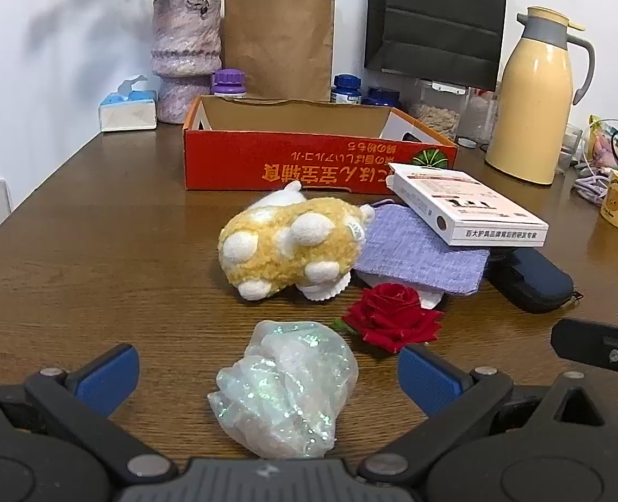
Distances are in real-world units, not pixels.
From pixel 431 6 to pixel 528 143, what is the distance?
30.4 centimetres

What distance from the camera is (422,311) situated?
0.840ft

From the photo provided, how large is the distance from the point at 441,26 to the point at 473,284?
0.60 metres

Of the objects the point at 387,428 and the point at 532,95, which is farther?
the point at 532,95

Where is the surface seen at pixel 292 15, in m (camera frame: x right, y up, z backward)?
(-0.022, 0.427, -0.649)

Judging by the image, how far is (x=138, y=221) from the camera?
36.5 centimetres

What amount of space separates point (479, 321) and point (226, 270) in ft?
0.63

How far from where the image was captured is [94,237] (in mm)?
330

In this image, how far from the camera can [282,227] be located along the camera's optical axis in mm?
254

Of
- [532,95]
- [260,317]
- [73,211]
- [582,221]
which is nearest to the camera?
[260,317]

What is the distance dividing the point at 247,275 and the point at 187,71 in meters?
0.52

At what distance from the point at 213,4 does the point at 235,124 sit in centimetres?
23.1

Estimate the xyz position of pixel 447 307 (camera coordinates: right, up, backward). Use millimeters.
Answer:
(109, -44, -302)

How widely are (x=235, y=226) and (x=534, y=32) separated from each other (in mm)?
628

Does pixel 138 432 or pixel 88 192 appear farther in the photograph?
pixel 88 192

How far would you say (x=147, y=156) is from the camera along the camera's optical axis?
529 millimetres

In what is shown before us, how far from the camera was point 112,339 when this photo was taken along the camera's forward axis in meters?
0.23

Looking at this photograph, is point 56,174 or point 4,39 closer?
point 56,174

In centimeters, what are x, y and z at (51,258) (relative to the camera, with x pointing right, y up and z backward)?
(-21.6, -0.7, -29.4)

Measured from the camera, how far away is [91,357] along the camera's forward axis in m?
0.21

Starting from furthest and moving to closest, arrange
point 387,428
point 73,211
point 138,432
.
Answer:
point 73,211
point 387,428
point 138,432

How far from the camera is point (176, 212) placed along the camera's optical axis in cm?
38.8

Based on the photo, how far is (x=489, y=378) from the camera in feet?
0.30
